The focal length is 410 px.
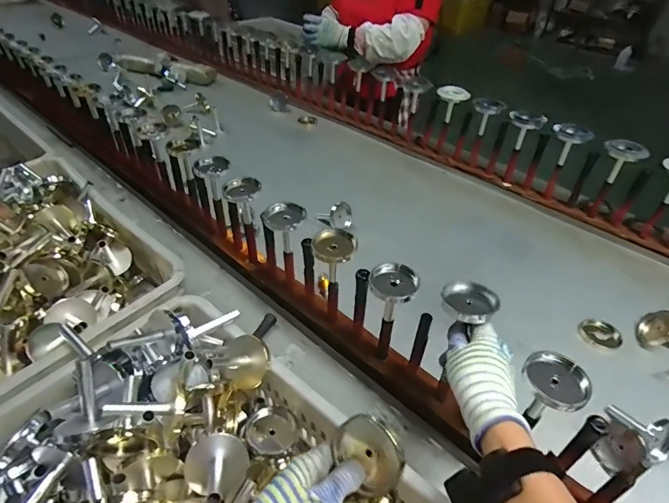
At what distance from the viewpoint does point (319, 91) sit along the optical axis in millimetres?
1408

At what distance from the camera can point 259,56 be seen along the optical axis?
153.3 cm

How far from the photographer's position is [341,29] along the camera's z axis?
142.6 cm

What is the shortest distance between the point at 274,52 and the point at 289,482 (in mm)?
1455

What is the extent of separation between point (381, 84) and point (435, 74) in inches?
46.93

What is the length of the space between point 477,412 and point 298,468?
165 mm

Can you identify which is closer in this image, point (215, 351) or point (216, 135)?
point (215, 351)

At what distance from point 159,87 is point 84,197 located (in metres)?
1.011

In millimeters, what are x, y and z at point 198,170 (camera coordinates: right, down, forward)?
(-253, -151, 769)

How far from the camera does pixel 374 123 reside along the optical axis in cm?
126.2

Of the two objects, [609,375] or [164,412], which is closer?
[164,412]

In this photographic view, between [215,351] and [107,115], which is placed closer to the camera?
[215,351]

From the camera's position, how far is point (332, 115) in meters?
1.364

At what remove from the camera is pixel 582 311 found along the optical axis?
0.750 m

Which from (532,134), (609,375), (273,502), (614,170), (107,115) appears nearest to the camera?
(273,502)

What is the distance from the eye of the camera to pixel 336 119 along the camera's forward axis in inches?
53.24

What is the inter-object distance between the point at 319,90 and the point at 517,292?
0.960m

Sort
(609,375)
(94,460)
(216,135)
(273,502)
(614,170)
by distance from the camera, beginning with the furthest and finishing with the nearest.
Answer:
(216,135) → (614,170) → (609,375) → (94,460) → (273,502)

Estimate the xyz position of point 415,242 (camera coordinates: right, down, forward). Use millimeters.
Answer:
(185, -21, 945)

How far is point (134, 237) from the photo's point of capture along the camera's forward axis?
77.2 cm

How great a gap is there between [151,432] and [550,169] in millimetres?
948

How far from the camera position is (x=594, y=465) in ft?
1.740

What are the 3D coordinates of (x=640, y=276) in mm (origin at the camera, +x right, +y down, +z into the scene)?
(596, 49, 802)
